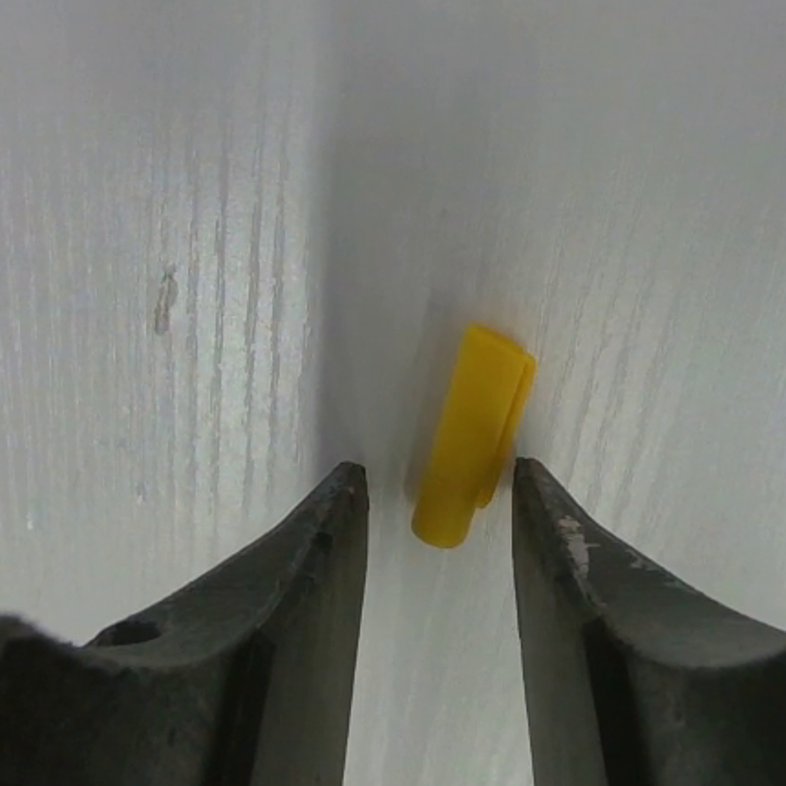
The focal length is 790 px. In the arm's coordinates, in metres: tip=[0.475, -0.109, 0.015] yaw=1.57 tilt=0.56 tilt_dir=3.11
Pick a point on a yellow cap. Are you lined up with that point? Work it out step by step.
Yellow cap: at (490, 375)
Spot straight below the gripper: (437, 475)
Offset right in the picture ~ 0.009 m
Offset up in the picture ~ 0.022 m
Picture right, in the arm's axes = (cos(yaw), sin(yaw)) = (cos(1.57), sin(1.57)) = (0.001, 1.000)
Picture up, in the arm's axes = (-sin(yaw), cos(yaw)) = (-1.000, 0.001)
Move = offset right * picture right + offset up * picture up = 0.009 * (0.001, 1.000) + 0.022 * (-1.000, 0.001) = (-0.022, 0.009) m
Target = tip + move = (0.475, -0.109) + (-0.022, 0.009) = (0.453, -0.100) m
Distance to move = sqrt((-0.022)**2 + 0.009**2) = 0.024 m
Lined up (within 0.02 m)? 0.024 >= 0.02, so no
